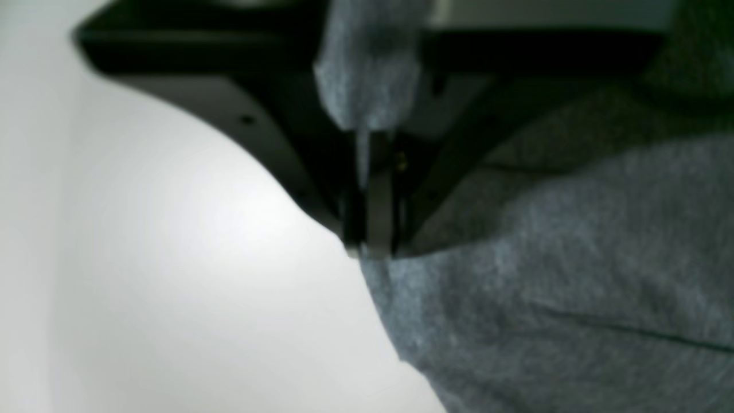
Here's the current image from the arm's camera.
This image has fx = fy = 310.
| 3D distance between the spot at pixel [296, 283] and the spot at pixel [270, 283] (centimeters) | 1.2 |
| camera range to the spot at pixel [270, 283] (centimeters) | 13.4 |
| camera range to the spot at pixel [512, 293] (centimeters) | 10.4 |
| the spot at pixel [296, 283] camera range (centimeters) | 13.0 |
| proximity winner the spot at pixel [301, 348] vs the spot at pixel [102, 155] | spot at pixel [301, 348] |
